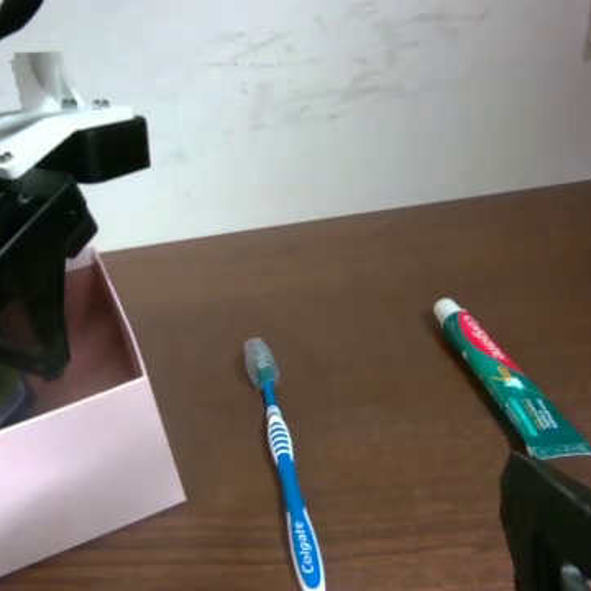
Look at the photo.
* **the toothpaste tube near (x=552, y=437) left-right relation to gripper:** right
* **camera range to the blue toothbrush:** 36.5 centimetres
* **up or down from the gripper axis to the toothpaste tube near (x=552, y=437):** down
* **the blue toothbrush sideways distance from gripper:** right by 3.0 centimetres
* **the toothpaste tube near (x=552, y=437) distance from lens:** 28.2 centimetres
